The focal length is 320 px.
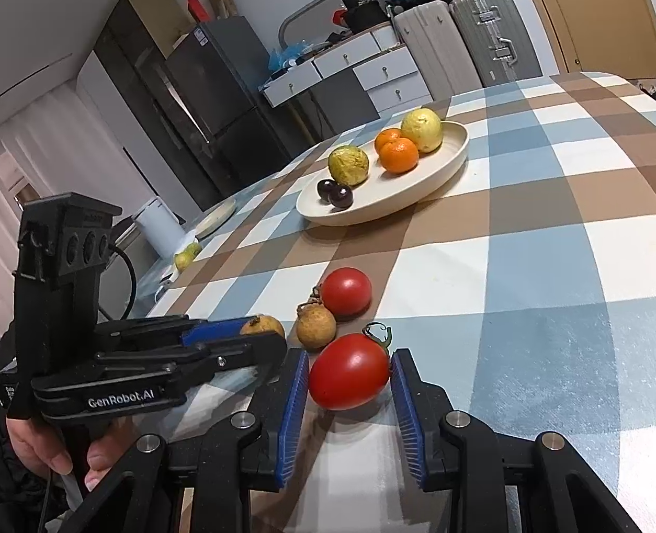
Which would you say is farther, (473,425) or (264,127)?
(264,127)

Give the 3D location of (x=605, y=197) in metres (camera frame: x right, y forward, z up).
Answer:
(0.183, 0.151, 0.049)

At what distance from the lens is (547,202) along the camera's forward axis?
180 mm

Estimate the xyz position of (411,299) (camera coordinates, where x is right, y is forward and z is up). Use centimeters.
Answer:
(4.9, 18.5, -1.9)

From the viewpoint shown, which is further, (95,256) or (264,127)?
(264,127)

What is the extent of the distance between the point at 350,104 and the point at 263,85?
0.680 metres

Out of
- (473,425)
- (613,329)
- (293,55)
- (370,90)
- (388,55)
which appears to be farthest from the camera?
(293,55)

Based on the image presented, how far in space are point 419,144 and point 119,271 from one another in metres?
1.324

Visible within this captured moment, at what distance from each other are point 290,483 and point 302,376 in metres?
0.070

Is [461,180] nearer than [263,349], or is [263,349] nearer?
[263,349]

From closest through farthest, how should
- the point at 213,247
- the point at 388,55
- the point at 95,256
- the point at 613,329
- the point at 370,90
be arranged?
the point at 613,329 < the point at 95,256 < the point at 213,247 < the point at 388,55 < the point at 370,90

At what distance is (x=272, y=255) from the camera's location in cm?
34.4

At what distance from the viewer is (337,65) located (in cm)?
160.6

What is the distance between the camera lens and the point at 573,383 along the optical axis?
9.5 centimetres

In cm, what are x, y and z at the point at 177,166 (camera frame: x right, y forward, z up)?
(-145.1, 274.7, 97.2)

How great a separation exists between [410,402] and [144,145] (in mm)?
3478

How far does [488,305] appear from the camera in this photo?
0.150m

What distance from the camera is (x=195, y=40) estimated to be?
1.685 meters

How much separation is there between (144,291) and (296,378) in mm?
1093

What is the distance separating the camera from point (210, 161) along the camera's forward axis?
2.557 m

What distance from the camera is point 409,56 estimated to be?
142.8 cm

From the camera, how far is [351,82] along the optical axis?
2063mm

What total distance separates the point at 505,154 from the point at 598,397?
0.802 ft
